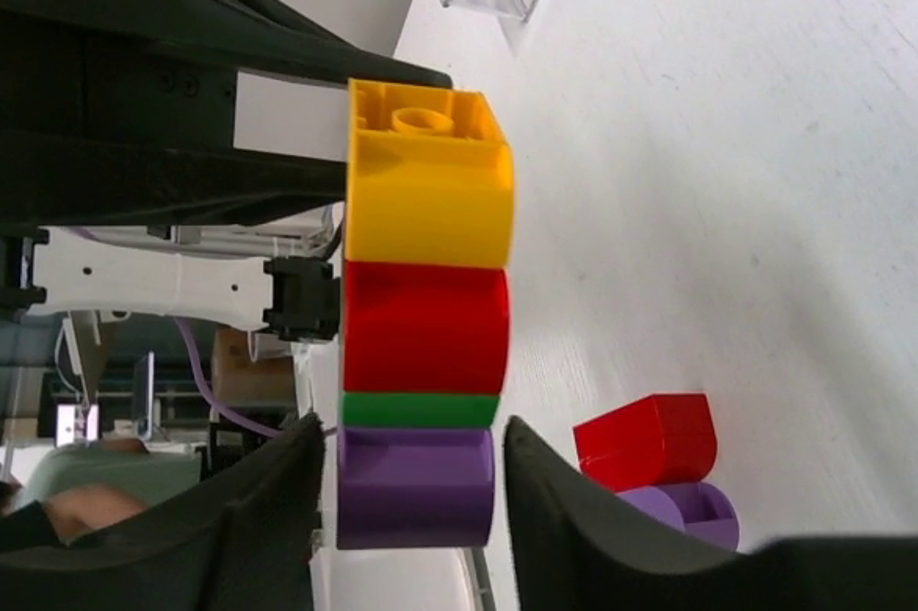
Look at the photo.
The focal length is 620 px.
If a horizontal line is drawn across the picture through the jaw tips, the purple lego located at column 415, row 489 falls below it.
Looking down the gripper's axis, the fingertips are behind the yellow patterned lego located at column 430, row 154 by 0.022 metres.
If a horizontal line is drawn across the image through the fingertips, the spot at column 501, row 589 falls below it.
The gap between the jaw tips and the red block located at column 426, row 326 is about 0.041 metres.
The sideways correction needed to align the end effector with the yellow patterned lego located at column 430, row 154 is 0.004 metres to the right.
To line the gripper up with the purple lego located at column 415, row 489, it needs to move 0.002 metres to the right.
